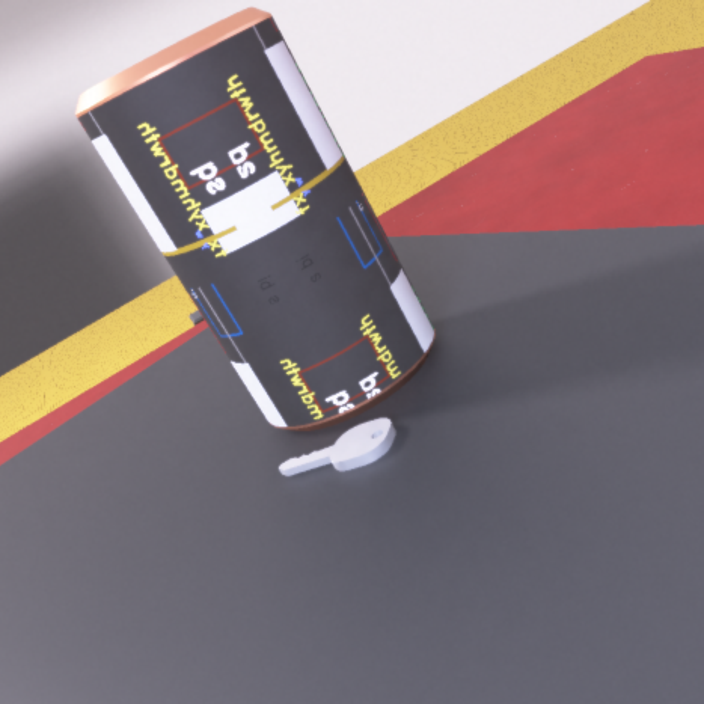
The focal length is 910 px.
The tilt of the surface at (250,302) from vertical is 0°.
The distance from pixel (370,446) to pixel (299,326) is 0.04 m.
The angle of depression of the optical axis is 19°.
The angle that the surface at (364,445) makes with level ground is 2°.
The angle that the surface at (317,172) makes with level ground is 90°.
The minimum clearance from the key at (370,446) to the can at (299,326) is 0.01 m.
